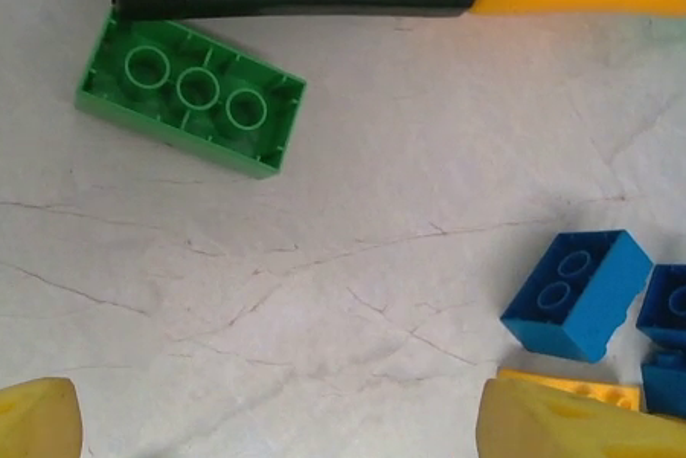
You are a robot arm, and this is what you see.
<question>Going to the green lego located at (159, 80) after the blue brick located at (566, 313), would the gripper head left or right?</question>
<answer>left</answer>
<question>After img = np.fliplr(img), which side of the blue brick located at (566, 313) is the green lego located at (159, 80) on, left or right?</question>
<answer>right</answer>
